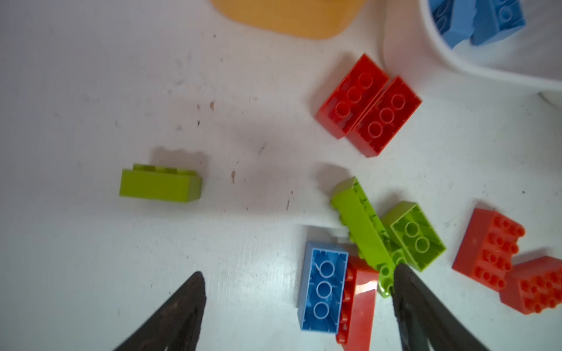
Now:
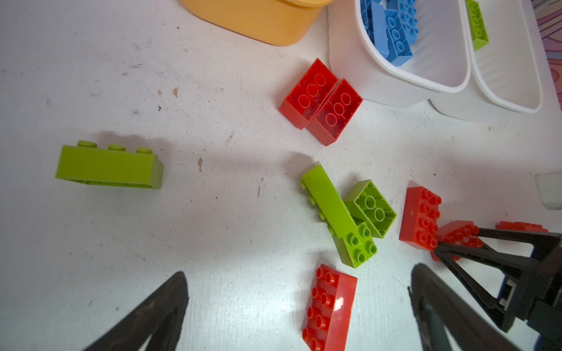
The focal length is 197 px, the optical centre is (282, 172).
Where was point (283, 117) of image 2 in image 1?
[319, 125]
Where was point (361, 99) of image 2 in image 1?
[419, 101]
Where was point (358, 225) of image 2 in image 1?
[392, 253]
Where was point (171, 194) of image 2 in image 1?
[208, 203]
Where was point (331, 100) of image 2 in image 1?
[377, 105]
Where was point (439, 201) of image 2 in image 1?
[521, 233]
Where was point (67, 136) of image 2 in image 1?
[128, 155]
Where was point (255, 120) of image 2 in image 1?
[288, 130]
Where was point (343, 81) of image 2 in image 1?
[397, 79]
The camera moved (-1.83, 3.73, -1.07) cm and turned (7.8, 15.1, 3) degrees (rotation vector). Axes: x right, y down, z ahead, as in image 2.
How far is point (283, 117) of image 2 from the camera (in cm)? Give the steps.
Match in image 1: (319, 125)
Lens distortion: small
With the camera's turn undone = (319, 125) rotated by (-7.8, -15.1, -3) degrees = (265, 153)
Parallax in y = 153 − 117 = 36 px
Pixels from centre = 153 − 172 = -19 px
Depth = (focal length × move down − pixels from centre × move ahead) / parallax = (197 × 3.73 − (-19) × (-1.07)) / 36 = (734.81 − 20.33) / 36 = 714.48 / 36 = 19.8 cm
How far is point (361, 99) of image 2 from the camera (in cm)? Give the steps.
Match in image 1: (419, 101)
Lens distortion: small
With the camera's turn undone = (419, 101) rotated by (-7.8, -15.1, -3) degrees = (347, 132)
Parallax in y = 132 − 99 = 33 px
Pixels from centre = 132 − 172 = -40 px
Depth = (focal length × move down − pixels from centre × move ahead) / parallax = (197 × 3.73 − (-40) × (-1.07)) / 33 = (734.81 − 42.8) / 33 = 692.01 / 33 = 21.0 cm
